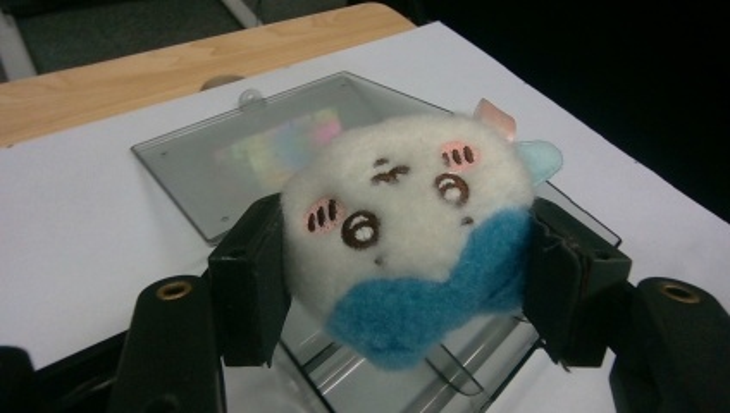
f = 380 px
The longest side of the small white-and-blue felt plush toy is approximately 8 centimetres.
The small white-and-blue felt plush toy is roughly 4 centimetres across.
